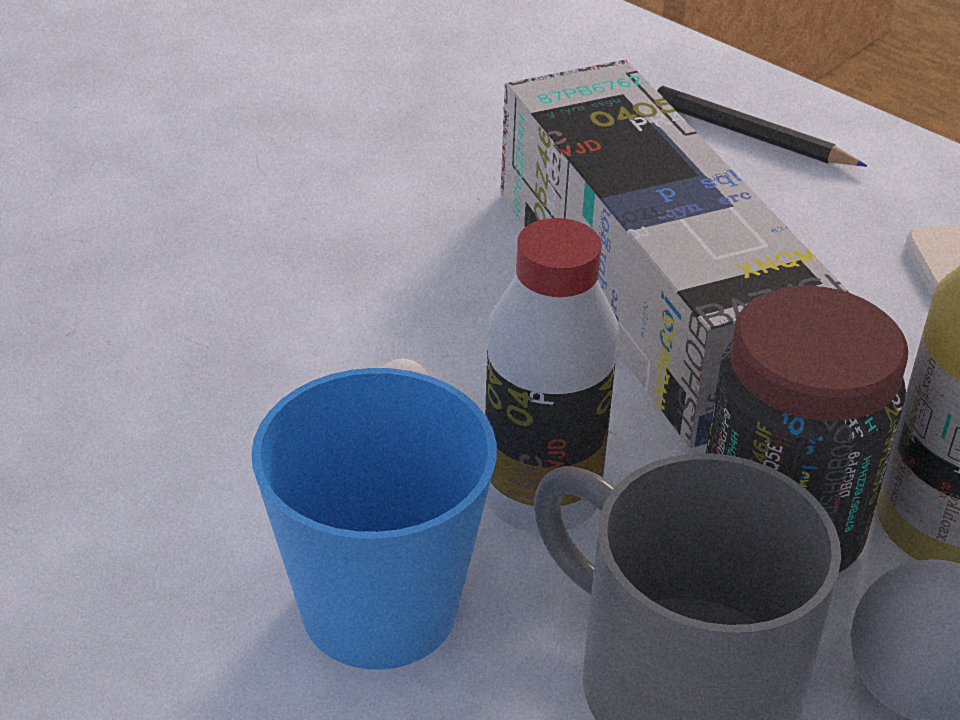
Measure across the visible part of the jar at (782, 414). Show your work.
Physical span ≈ 6.5 cm
Endpoints: (715, 396), (892, 445)
Span in the image = sqrt((892 - 715)^2 + (445 - 396)^2) = 184 px
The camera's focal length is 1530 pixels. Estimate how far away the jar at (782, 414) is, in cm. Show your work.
Distance = focal length * physical span / span in the image = 1530 * 6.5 / 184 = 54.0 cm
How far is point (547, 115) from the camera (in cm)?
72.1
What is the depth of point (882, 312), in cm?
55.9
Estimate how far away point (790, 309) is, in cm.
55.9
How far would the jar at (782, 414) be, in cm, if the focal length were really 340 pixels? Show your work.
Distance = focal length * physical span / span in the image = 340 * 6.5 / 184 = 12.0 cm
